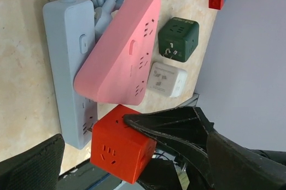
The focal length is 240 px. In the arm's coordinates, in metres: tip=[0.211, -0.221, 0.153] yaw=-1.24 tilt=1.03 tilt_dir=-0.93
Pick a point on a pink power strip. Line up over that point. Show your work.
Pink power strip: pixel (120, 52)
Where the gripper would land: (3, 79)
Error right in the image ~ 0.084 m
Error up in the image ~ 0.013 m
Image right, in the arm's axes = (cos(yaw), sin(yaw)) = (cos(-1.24), sin(-1.24)) = (0.325, -0.946)
Image up, in the arm's axes = (-sin(yaw), cos(yaw)) = (0.946, 0.325)
Move = error right * image right + error up * image up = 0.084 * (0.325, -0.946) + 0.013 * (0.946, 0.325) = (0.040, -0.075) m
Goal = tip + move = (0.211, -0.221) + (0.040, -0.075) = (0.251, -0.296) m
Length of the move = sqrt(0.040**2 + (-0.075)**2) = 0.085 m
Lined up to begin with (within 0.02 m)? 0.085 >= 0.02, so no
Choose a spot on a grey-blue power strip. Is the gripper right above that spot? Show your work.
Grey-blue power strip: pixel (68, 58)
Where the gripper would land: (3, 79)
Error right in the image ~ 0.046 m
Error up in the image ~ 0.013 m
Image right, in the arm's axes = (cos(yaw), sin(yaw)) = (cos(-1.24), sin(-1.24)) = (0.325, -0.946)
Image up, in the arm's axes = (-sin(yaw), cos(yaw)) = (0.946, 0.325)
Move = error right * image right + error up * image up = 0.046 * (0.325, -0.946) + 0.013 * (0.946, 0.325) = (0.027, -0.039) m
Goal = tip + move = (0.211, -0.221) + (0.027, -0.039) = (0.238, -0.260) m
Length of the move = sqrt(0.027**2 + (-0.039)**2) = 0.047 m
Lined up (within 0.02 m)? 0.047 >= 0.02, so no
